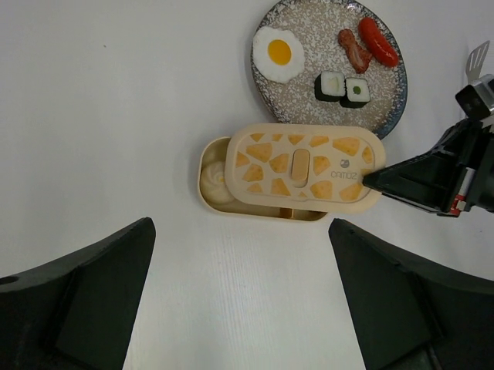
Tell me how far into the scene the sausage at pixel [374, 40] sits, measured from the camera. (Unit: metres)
0.491 metres
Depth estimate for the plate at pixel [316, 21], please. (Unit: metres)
0.496 metres
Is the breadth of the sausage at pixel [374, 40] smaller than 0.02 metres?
No
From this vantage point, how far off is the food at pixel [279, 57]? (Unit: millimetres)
453 millimetres
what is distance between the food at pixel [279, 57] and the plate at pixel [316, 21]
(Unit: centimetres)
11.3 centimetres
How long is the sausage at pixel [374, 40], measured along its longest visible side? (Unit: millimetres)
93 millimetres
